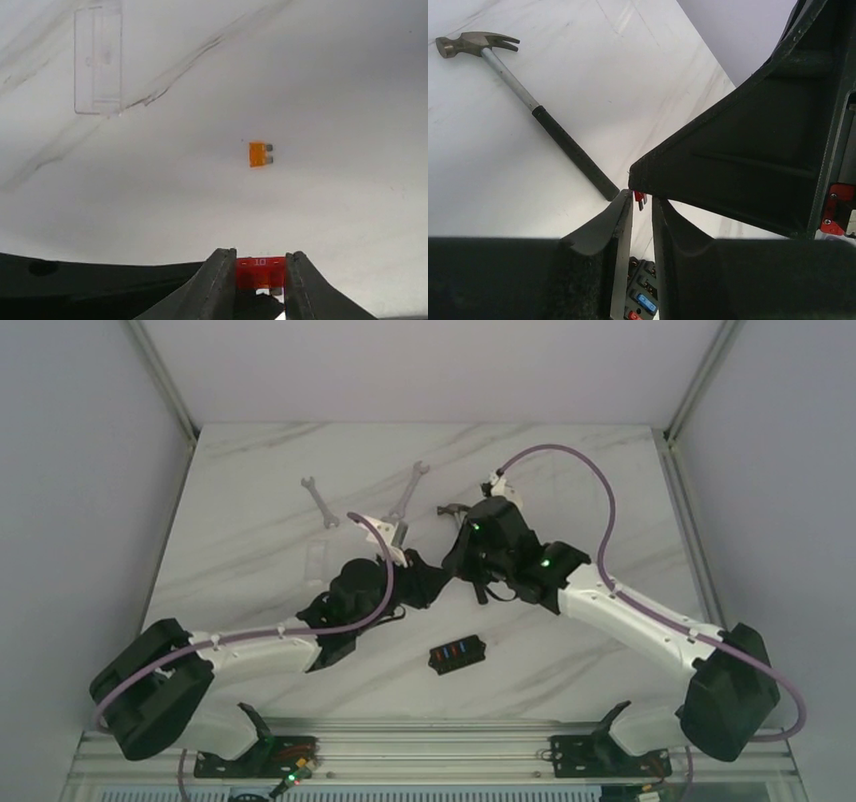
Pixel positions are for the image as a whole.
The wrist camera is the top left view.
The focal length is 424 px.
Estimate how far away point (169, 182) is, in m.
0.371
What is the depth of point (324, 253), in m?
0.307
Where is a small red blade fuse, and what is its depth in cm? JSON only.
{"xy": [260, 262], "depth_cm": 15.1}
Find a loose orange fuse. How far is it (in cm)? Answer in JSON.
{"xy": [261, 154], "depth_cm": 32.2}
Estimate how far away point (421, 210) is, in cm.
27.2
